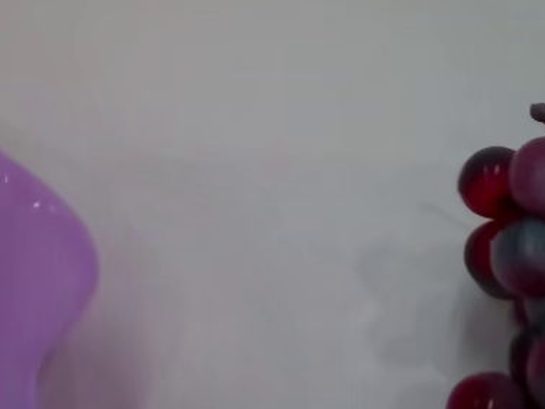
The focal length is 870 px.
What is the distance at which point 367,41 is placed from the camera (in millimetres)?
352

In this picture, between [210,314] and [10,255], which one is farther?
[210,314]

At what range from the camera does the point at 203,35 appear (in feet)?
1.189

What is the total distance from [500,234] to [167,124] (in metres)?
0.149

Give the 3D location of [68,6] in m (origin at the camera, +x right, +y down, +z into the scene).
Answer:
(-0.085, -0.084, 0.380)

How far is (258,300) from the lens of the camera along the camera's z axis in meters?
0.276

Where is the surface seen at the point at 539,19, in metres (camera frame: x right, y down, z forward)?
(0.109, -0.075, 0.353)

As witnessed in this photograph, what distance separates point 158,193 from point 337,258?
68 millimetres

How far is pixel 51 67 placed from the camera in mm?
355

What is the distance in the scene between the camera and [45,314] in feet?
0.768

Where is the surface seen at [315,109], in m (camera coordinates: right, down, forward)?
(0.016, -0.036, 0.329)

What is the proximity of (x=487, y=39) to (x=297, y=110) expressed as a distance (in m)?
0.084

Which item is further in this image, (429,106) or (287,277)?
(429,106)

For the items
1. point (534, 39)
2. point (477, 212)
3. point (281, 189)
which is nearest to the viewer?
point (477, 212)

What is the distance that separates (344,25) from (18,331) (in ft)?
0.614

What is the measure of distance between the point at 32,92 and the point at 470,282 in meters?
0.183

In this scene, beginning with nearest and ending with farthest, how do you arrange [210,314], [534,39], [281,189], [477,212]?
[477,212]
[210,314]
[281,189]
[534,39]

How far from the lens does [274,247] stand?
11.37 inches

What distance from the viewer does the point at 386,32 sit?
13.96 inches

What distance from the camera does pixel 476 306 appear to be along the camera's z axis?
0.877 ft

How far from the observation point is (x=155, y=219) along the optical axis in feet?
0.984

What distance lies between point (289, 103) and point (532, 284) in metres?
0.144

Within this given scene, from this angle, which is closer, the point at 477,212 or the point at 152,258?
the point at 477,212
